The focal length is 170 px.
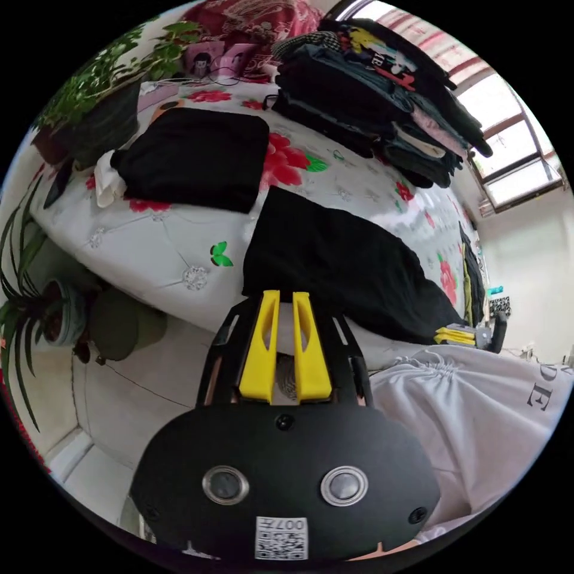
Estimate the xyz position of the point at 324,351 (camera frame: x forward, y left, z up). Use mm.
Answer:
(77, -18, -29)

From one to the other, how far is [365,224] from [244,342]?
284 millimetres

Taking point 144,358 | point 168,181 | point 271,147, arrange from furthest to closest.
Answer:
point 144,358 > point 271,147 > point 168,181

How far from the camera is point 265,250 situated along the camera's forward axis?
8.28 inches

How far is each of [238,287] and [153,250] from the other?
0.121 meters

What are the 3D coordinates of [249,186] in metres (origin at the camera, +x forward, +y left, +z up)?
(0.208, 0.055, 0.146)

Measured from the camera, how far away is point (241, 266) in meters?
0.203

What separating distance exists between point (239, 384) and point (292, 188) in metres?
0.290

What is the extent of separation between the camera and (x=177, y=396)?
0.704 metres

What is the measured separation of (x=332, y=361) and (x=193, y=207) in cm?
24.2

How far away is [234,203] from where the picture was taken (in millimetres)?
206

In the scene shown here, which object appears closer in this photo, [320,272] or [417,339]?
[320,272]

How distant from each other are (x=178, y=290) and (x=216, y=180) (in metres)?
0.153

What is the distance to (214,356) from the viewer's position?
73 mm

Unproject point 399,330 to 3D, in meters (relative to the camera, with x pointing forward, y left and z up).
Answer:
(0.261, -0.200, -0.071)

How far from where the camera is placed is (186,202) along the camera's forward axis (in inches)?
7.32

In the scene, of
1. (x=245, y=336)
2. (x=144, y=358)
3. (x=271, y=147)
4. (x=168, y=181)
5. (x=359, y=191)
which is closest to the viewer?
(x=245, y=336)

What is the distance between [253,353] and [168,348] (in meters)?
0.953

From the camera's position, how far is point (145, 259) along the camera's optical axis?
0.162 m

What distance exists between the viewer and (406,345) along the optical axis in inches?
11.42

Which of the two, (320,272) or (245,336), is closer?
(245,336)

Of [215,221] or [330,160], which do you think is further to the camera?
[330,160]

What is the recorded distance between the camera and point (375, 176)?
37.4cm
